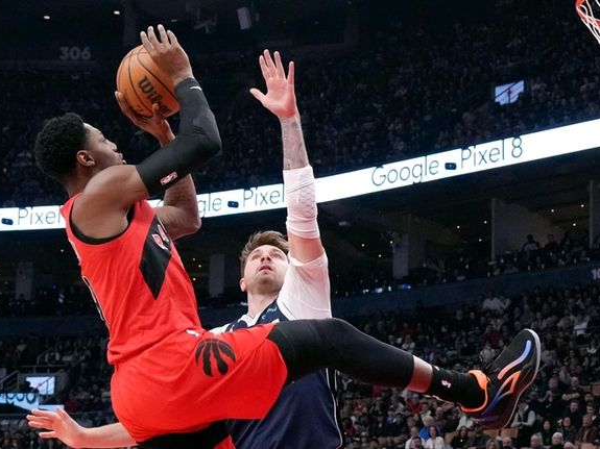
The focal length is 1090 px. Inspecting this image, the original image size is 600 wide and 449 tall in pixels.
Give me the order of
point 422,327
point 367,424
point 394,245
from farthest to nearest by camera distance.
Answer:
point 394,245 > point 422,327 > point 367,424

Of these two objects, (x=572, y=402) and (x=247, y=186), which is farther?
(x=247, y=186)

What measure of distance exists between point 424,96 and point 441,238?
441 centimetres

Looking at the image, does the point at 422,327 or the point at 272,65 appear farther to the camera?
the point at 422,327

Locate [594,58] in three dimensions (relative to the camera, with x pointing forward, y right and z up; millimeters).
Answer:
(26280, 7078, 3991)

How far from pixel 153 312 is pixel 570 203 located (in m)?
26.3

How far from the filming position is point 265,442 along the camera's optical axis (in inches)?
173

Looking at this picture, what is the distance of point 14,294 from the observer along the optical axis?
118ft

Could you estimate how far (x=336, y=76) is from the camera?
33.7 meters

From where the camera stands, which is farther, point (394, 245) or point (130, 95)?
point (394, 245)

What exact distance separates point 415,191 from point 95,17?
58.4 ft

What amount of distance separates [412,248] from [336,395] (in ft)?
87.1

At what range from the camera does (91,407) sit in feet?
86.5

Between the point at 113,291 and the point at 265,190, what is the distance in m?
24.2

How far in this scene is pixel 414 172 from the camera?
25931mm

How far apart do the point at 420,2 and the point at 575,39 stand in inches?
328

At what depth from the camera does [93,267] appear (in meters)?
4.02

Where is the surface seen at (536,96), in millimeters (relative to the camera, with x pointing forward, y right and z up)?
(25955, 5626, 3049)

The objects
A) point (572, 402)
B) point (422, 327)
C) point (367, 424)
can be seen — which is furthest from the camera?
point (422, 327)

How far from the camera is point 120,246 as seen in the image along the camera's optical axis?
3.96 meters

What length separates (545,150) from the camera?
2378cm

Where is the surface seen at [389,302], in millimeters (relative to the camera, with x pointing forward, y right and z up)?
(28229, 2318, -2021)

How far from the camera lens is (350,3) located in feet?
118
